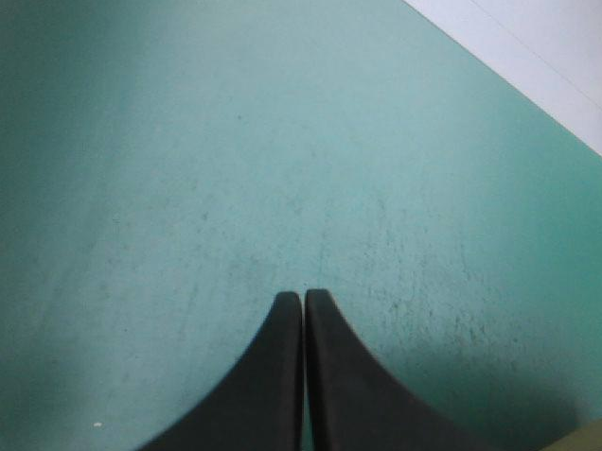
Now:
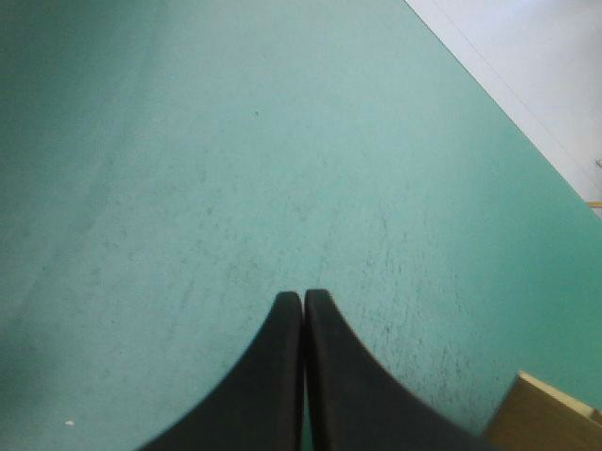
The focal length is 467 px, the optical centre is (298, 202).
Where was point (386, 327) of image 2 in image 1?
[394, 304]
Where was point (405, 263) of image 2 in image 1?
[407, 240]
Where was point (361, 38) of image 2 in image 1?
[337, 27]
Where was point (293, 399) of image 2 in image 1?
on the gripper
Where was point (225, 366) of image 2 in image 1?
[237, 358]
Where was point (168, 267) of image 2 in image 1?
[171, 273]
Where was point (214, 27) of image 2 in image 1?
[188, 42]
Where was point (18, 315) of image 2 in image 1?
[38, 334]
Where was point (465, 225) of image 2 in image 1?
[466, 195]
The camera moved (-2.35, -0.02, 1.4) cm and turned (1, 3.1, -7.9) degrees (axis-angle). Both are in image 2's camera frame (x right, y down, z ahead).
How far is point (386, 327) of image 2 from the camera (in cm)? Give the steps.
Match in image 1: (394, 304)
Lens distortion: small
Corrected for the turn = (394, 304) rotated by (-1, -3.1, 7.9) degrees = (353, 322)
Disparity in x = 353 - 386 = -33 px
Pixels from centre = 353 - 298 = 55 px
Depth = (focal length · move right - pixels from centre · move ahead) / disparity = (467 · (-2.35) - 55 · 1.4) / (-33) = (-1097.45 - 77) / (-33) = -1174.45 / (-33) = 35.6 cm
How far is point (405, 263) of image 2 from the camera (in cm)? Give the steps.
Match in image 1: (407, 240)
Lens distortion: small
Corrected for the turn = (407, 240) rotated by (-1, -3.1, 7.9) degrees = (374, 261)
Disparity in x = 374 - 405 = -31 px
Pixels from centre = 374 - 298 = 76 px
Depth = (focal length · move right - pixels from centre · move ahead) / disparity = (467 · (-2.35) - 76 · 1.4) / (-31) = (-1097.45 - 106.4) / (-31) = -1203.85 / (-31) = 38.8 cm
